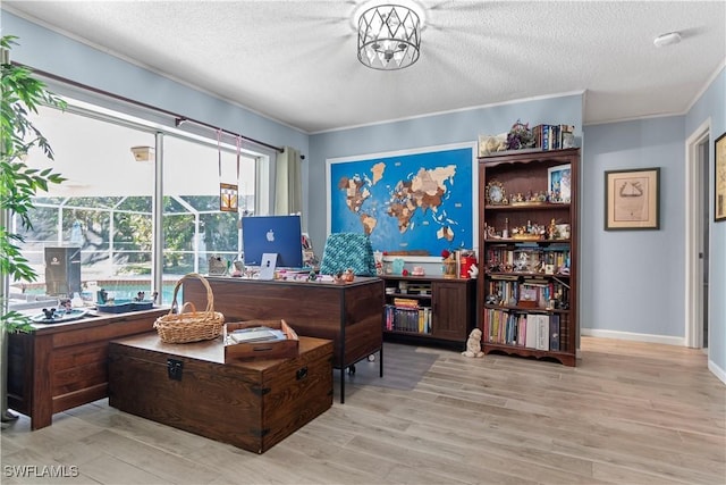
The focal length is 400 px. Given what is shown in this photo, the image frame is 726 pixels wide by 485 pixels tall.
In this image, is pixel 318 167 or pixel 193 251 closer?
pixel 193 251

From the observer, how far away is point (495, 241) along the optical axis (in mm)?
3887

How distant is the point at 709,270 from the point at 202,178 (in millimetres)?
4910

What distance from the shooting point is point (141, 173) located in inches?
140

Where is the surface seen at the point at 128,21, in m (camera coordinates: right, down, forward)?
(-1.56, -1.48, 2.64)

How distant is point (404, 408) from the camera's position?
2582mm

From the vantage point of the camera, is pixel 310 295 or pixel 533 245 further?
pixel 533 245

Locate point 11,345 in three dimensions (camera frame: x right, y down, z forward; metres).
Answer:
(-2.06, 0.61, 2.32)

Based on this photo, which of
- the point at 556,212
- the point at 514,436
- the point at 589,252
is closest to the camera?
the point at 514,436

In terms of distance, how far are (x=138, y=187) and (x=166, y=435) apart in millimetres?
2279

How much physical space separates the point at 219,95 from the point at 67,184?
64.7 inches

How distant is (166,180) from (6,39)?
1754mm

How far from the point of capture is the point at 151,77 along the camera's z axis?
3393 millimetres

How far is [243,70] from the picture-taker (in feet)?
11.3

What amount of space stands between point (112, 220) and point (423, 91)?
3069 millimetres

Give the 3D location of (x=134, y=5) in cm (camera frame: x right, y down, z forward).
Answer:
(-142, -148, 247)

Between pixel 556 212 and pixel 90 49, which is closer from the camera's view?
pixel 90 49

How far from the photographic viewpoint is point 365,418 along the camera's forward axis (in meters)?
2.42

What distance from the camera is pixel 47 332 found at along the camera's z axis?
226cm

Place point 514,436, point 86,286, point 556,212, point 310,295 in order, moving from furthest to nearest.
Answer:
point 556,212
point 86,286
point 310,295
point 514,436

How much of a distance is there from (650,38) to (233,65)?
317 cm

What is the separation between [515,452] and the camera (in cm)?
203

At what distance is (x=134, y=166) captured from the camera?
11.6 ft
